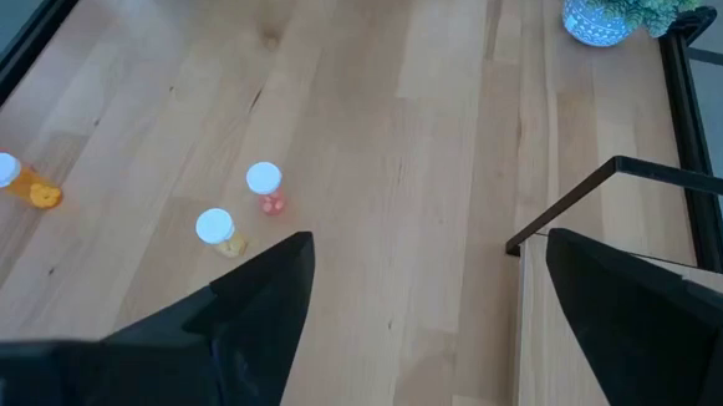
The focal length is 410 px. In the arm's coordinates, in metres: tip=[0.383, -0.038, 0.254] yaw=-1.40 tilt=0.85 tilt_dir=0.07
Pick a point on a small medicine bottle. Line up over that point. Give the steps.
Small medicine bottle: at (217, 232)
Where the gripper would land: (373, 347)
Gap right in the picture ≈ -0.124 m
Gap up in the picture ≈ 0.072 m
Picture right, in the arm's axes = (cos(yaw), sin(yaw)) = (cos(-1.40), sin(-1.40)) = (0.170, -0.985)
Picture up, in the arm's axes = (-sin(yaw), cos(yaw)) = (0.985, 0.170)
Move = gap right × picture right + gap up × picture up = -0.124 × (0.170, -0.985) + 0.072 × (0.985, 0.170) = (0.050, 0.134) m
Goal = tip + move = (0.383, -0.038) + (0.050, 0.134) = (0.433, 0.096) m
Length of the move = √(0.050² + 0.134²) = 0.143 m
Lined up already (within 0.02 m)? 0.143 ≥ 0.02, so no
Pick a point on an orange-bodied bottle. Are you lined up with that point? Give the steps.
Orange-bodied bottle: at (23, 182)
Where the gripper would land: (373, 347)
Gap right in the picture ≈ -0.288 m
Gap up in the picture ≈ 0.113 m
Picture right, in the arm's axes = (cos(yaw), sin(yaw)) = (cos(-1.40), sin(-1.40)) = (0.170, -0.985)
Picture up, in the arm's axes = (-sin(yaw), cos(yaw)) = (0.985, 0.170)
Move = gap right × picture right + gap up × picture up = -0.288 × (0.170, -0.985) + 0.113 × (0.985, 0.170) = (0.062, 0.303) m
Goal = tip + move = (0.383, -0.038) + (0.062, 0.303) = (0.445, 0.265) m
Length of the move = √(0.062² + 0.303²) = 0.309 m
Lined up (within 0.02 m)? 0.309 ≥ 0.02, so no
